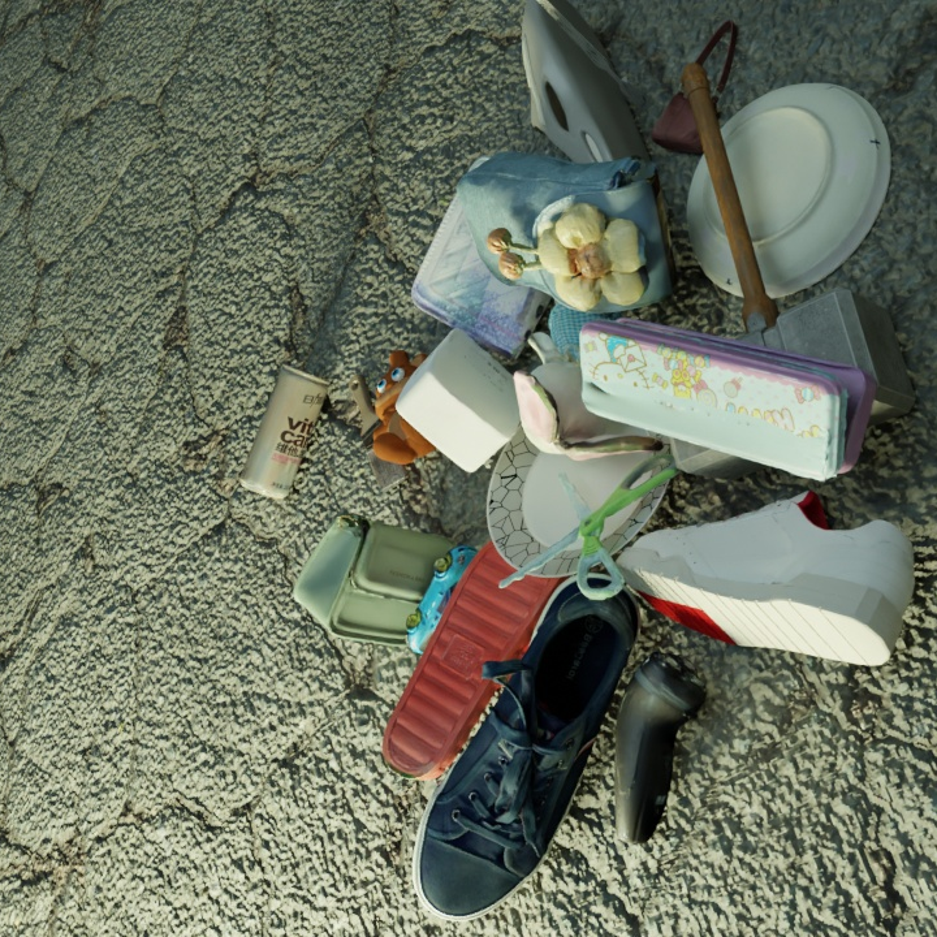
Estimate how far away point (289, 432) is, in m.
1.236
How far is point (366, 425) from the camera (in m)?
1.197
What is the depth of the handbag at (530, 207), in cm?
95.5
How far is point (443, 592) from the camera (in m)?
1.040
